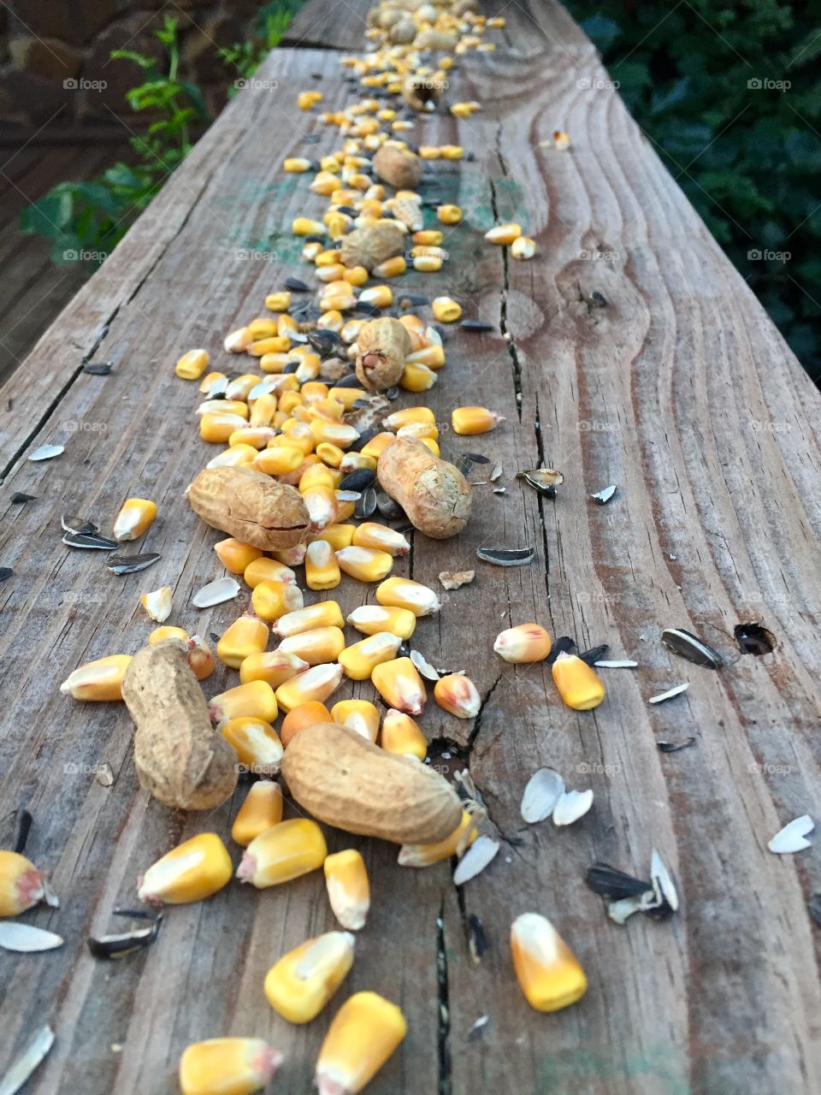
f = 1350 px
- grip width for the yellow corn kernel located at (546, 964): 0.008 m
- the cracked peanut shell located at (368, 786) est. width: 0.012 m
